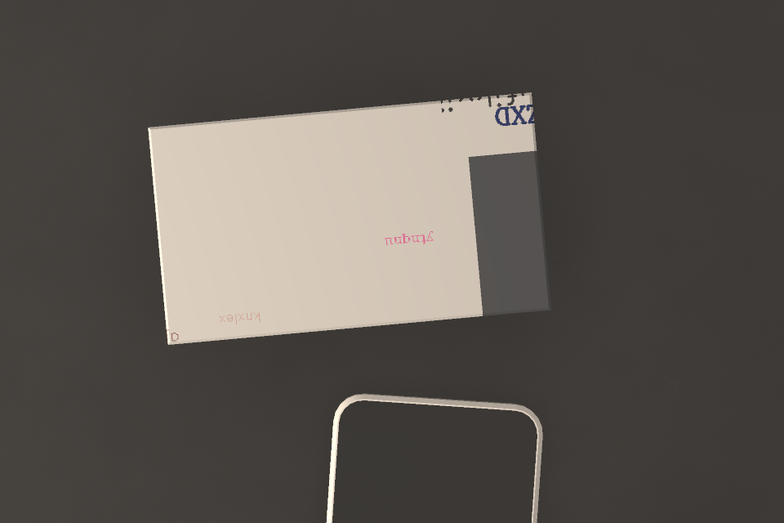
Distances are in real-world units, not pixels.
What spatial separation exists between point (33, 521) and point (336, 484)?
10.7cm

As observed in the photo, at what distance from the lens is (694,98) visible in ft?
2.337

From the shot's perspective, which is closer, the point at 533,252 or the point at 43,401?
the point at 533,252

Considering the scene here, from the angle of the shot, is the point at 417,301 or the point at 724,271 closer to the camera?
the point at 417,301

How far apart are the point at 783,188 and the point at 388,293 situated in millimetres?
163

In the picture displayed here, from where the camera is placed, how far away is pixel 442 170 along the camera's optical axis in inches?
24.92

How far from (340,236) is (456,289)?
4.0 centimetres

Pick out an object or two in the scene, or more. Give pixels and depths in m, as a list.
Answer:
- box [349,218]: 0.633 m

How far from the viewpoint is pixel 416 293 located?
0.633 meters

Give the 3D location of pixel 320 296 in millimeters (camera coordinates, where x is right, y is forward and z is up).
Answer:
(-22, 633, -11)

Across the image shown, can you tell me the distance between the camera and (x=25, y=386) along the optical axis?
0.712 metres

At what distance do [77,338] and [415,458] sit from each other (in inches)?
4.93

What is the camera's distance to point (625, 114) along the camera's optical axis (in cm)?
71.2

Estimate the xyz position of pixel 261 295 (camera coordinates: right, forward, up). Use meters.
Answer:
(-0.040, 0.633, -0.011)

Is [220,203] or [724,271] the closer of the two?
[220,203]

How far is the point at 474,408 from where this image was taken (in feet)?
2.309

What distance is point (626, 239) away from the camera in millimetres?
712

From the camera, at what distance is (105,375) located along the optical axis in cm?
71.2
